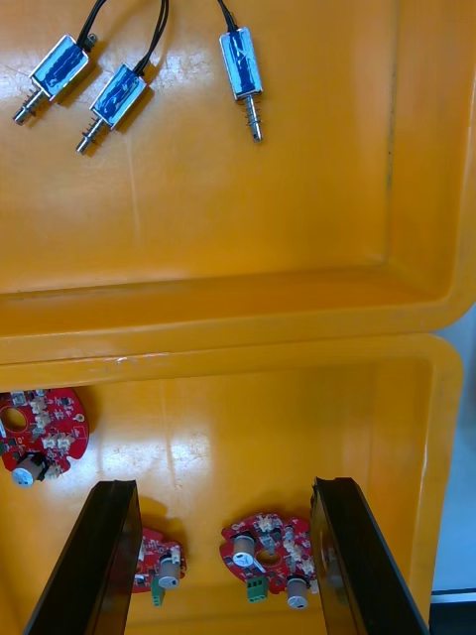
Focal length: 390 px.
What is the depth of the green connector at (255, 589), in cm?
31.2
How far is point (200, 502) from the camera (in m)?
0.29
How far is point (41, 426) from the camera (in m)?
0.25
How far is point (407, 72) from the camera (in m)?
0.20
